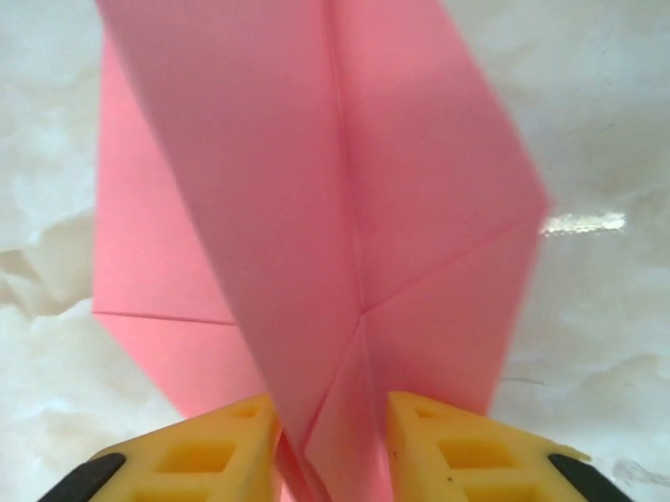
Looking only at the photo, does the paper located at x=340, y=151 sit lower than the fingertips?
No.
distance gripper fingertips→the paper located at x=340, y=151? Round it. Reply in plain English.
The distance from the fingertips to the paper located at x=340, y=151 is 6 cm.
